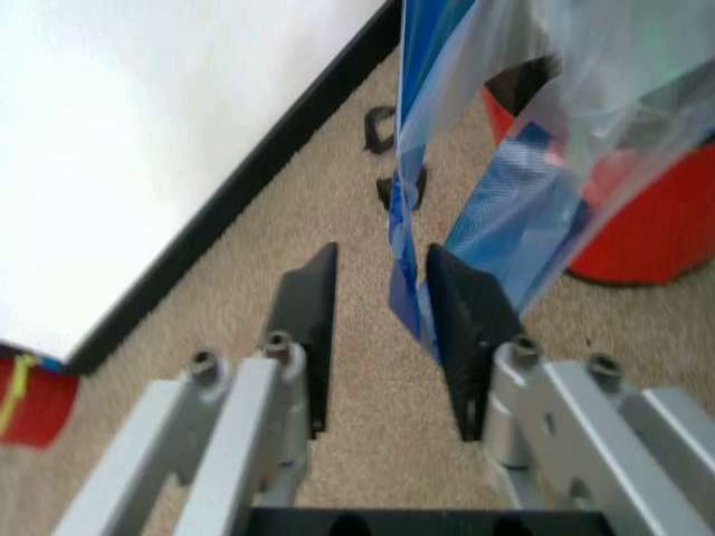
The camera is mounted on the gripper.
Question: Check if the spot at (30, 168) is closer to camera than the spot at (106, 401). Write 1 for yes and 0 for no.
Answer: 1

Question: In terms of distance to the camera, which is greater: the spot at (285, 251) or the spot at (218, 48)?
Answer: The spot at (285, 251).

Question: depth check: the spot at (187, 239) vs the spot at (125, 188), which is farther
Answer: The spot at (187, 239).

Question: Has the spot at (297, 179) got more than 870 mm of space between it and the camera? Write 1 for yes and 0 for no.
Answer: 0

